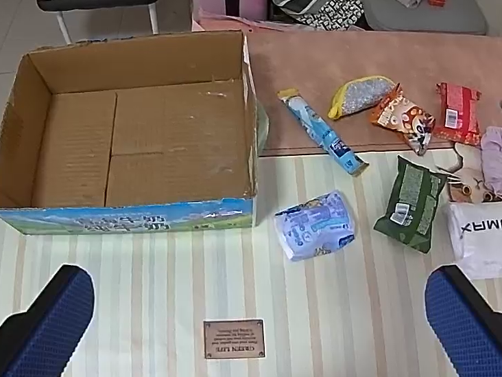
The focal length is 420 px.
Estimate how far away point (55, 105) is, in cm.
62.2
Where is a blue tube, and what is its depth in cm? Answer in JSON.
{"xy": [320, 129], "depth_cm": 58.9}
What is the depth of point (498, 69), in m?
0.69
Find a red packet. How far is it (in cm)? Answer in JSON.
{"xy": [459, 112], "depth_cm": 60.1}
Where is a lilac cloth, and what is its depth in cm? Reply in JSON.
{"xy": [496, 158], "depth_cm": 55.8}
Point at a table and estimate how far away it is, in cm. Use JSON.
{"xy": [324, 340], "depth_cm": 47.6}
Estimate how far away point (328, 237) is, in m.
0.51
